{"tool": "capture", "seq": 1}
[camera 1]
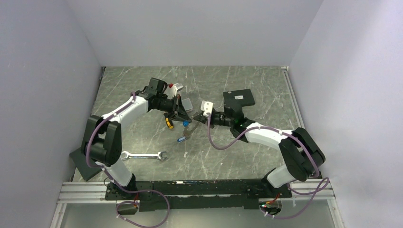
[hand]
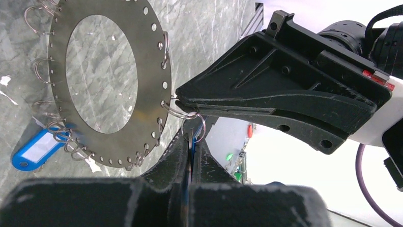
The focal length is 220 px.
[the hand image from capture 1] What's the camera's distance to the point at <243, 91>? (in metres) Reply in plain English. The depth at the point at <243, 91> is 0.146m.
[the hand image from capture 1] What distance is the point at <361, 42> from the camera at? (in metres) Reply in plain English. The range from the camera to the point at <361, 42> is 0.199m.
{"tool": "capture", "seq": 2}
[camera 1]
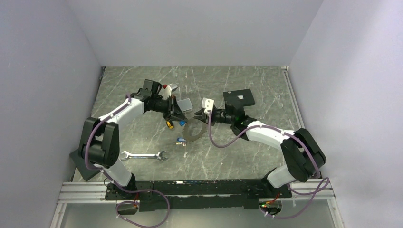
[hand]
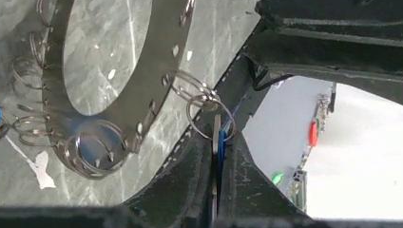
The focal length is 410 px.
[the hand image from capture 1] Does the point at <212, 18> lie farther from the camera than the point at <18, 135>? Yep.
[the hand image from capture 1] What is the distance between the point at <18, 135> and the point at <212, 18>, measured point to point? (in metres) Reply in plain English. Straight-line distance, the point at <18, 135> to the point at <212, 18>: 0.370m.
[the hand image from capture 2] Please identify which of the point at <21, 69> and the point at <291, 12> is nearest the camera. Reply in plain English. Of the point at <291, 12> and the point at <21, 69>, the one nearer the lens is the point at <291, 12>.
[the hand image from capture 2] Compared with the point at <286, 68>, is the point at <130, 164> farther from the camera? Yep.
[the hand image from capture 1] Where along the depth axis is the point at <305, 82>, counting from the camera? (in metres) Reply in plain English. In camera coordinates, the point at <305, 82> has a depth of 0.154m.
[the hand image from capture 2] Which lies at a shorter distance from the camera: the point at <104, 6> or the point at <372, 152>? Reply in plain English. For the point at <104, 6> versus the point at <372, 152>, closer to the camera is the point at <104, 6>.
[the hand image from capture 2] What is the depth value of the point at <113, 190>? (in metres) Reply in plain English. Looking through the camera, the point at <113, 190> is about 0.363m away.
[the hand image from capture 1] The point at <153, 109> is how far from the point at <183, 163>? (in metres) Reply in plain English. As the crow flies, the point at <183, 163> to the point at <153, 109> is 0.064m.
